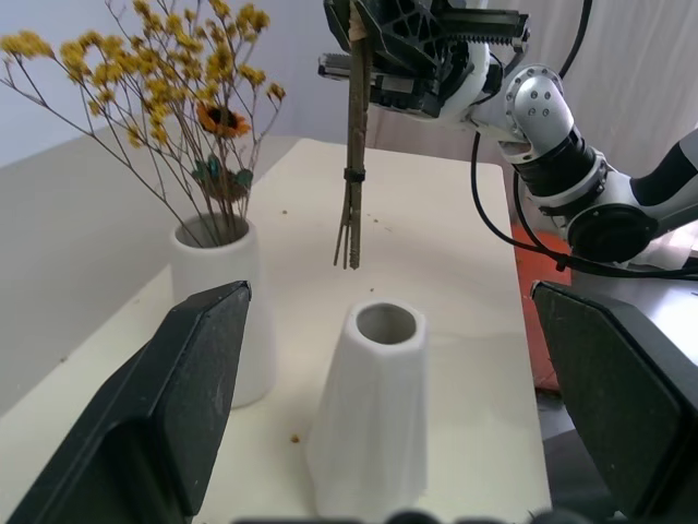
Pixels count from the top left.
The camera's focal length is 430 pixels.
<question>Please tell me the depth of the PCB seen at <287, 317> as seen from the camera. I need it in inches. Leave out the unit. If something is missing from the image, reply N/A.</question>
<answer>N/A</answer>
<question>Point to the empty vase, then give the depth in inches. If something is missing from the image, reply N/A.</question>
<answer><372, 409>, 8.5 inches</answer>
